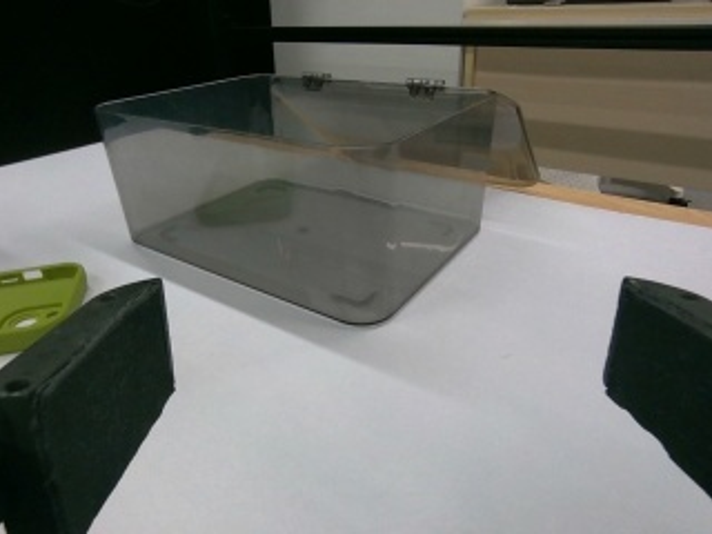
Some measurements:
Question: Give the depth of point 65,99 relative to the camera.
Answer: around 132.1 centimetres

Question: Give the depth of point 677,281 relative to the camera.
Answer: around 29.3 centimetres

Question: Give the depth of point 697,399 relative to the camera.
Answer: around 7.5 centimetres

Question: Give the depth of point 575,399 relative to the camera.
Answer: around 20.7 centimetres

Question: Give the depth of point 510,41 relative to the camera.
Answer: around 103.5 centimetres

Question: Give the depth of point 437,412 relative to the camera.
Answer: around 20.3 centimetres

